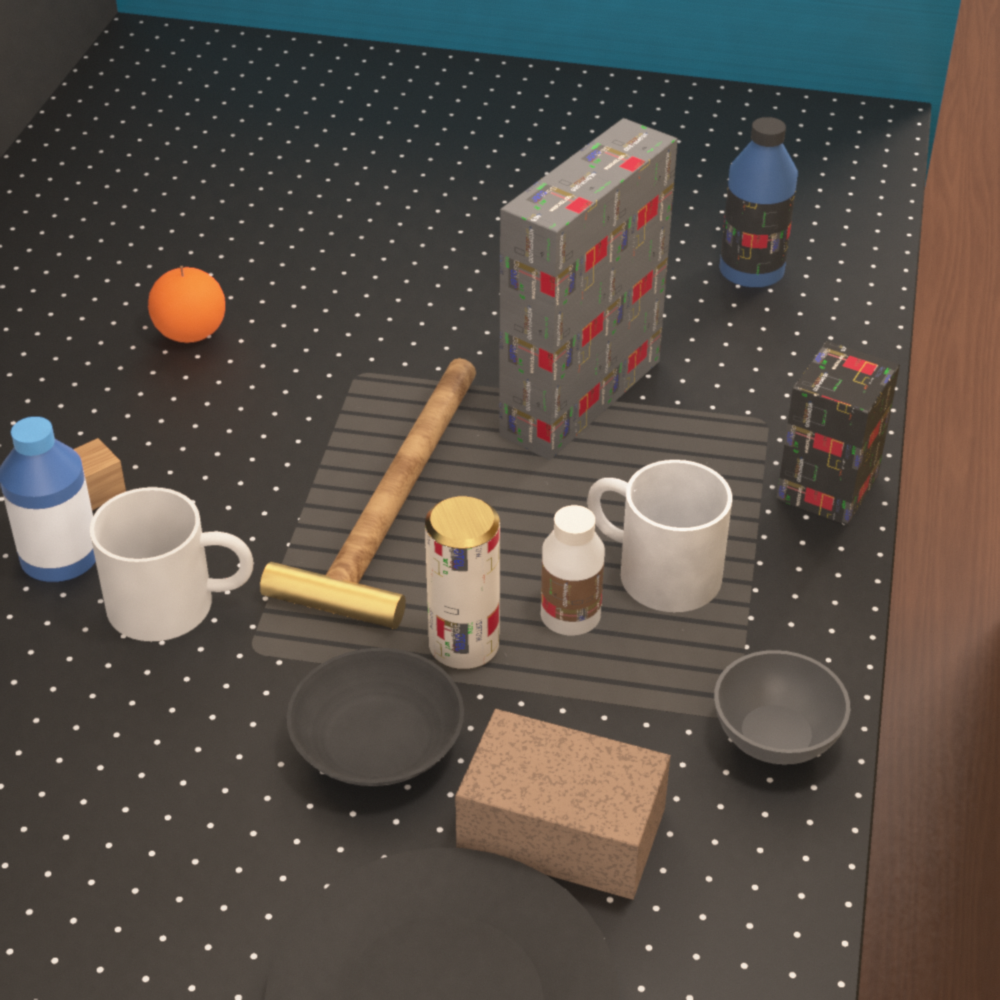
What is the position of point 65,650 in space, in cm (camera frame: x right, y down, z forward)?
(-32.9, 11.4, 134.7)

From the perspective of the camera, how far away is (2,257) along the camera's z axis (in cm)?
172.8

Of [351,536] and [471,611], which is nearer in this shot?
[471,611]

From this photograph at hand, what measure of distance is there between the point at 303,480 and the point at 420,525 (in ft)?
0.373

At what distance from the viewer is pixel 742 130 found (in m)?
1.908

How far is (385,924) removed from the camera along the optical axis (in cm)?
116.1

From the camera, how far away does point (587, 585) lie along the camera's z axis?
132.7 cm

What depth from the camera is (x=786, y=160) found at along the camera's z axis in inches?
64.02

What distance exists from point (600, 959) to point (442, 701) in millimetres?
238

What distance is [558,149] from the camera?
1.878 metres

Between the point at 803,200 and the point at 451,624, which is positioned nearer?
the point at 451,624

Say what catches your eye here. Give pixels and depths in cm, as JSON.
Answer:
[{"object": "hammer", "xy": [374, 522], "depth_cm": 141.6}, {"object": "block", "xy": [101, 472], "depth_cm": 144.6}]

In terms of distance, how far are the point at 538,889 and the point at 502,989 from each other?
0.243ft

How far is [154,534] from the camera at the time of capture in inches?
54.54

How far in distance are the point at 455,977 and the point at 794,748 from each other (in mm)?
304

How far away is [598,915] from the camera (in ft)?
3.850

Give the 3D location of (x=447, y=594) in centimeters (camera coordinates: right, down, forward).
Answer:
(-3.8, 6.8, 127.7)

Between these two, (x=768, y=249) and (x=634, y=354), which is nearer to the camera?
(x=634, y=354)
